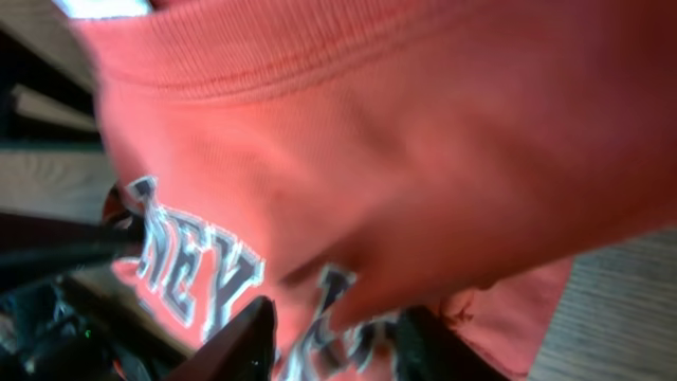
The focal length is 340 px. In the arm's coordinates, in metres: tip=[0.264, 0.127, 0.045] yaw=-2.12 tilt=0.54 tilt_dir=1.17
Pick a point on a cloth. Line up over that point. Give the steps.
Cloth: at (374, 149)
Where the gripper would land: (360, 280)
Error right in the picture ≈ -0.001 m
Error up in the picture ≈ 0.040 m
Picture right, in the arm's axes = (cos(yaw), sin(yaw)) = (cos(-2.12), sin(-2.12)) = (-0.522, -0.853)
Picture up, in the arm's axes = (-sin(yaw), cos(yaw)) = (0.853, -0.522)
Move = error right × picture right + error up × picture up = -0.001 × (-0.522, -0.853) + 0.040 × (0.853, -0.522) = (0.035, -0.020) m
New position = tip + move = (0.264, 0.127) + (0.035, -0.020) = (0.299, 0.107) m
Distance to move = √(0.035² + (-0.020)²) = 0.040 m
Lined up to begin with (within 0.02 m)? 0.040 ≥ 0.02, so no
